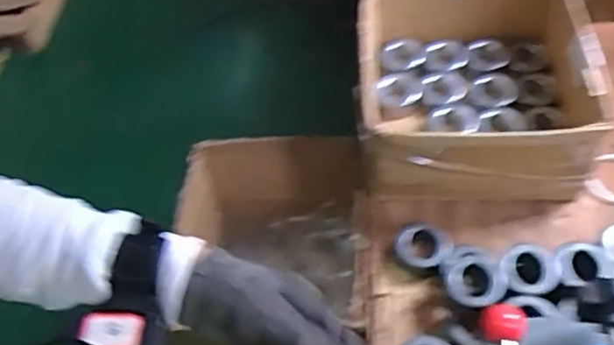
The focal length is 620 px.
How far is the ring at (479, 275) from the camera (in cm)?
78.1
